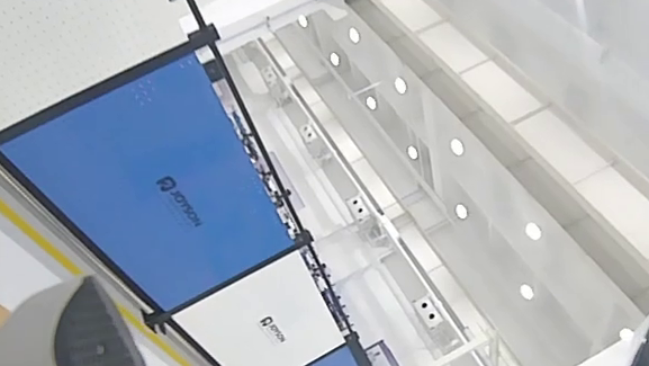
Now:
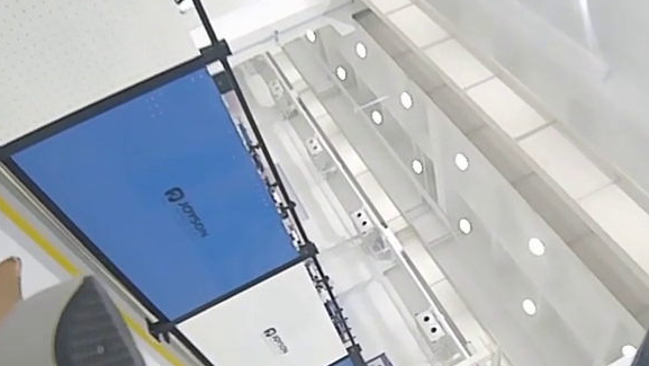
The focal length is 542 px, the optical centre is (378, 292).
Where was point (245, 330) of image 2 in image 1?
[242, 319]
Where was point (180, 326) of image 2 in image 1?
[176, 316]
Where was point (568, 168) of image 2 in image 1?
[564, 151]
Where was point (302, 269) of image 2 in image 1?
[297, 258]
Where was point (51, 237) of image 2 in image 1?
[42, 229]
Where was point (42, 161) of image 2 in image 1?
[29, 152]
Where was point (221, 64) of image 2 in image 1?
[210, 51]
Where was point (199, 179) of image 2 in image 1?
[191, 168]
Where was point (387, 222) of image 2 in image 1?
[383, 209]
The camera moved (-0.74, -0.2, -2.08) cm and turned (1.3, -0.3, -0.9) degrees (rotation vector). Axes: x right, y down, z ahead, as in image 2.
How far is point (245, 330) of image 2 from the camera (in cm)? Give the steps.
Match in image 1: (242, 319)
Lens distortion: small
With the camera's turn undone = (242, 319) rotated by (-1.3, 0.3, 0.9) degrees = (244, 329)
Disparity in x = 244 − 245 = -1 px, too small to triangulate
Estimated depth ≈ 391.2 cm
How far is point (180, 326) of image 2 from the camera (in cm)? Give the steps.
Match in image 1: (176, 316)
Lens distortion: small
With the camera's turn undone = (176, 316) rotated by (-1.3, 0.3, 0.9) degrees = (179, 325)
Disparity in x = 179 − 180 = -1 px, too small to triangulate
Estimated depth ≈ 360.8 cm
